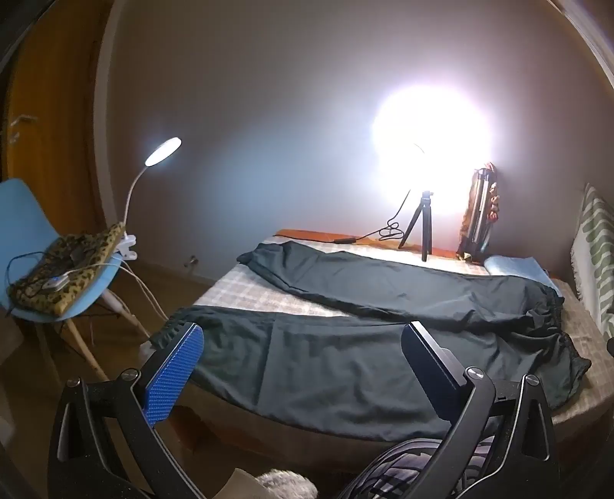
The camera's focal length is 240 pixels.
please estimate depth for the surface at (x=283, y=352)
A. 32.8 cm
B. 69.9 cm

A.

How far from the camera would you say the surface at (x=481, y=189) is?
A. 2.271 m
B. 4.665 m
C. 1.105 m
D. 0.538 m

D.

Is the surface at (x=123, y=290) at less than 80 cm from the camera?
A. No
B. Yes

A.

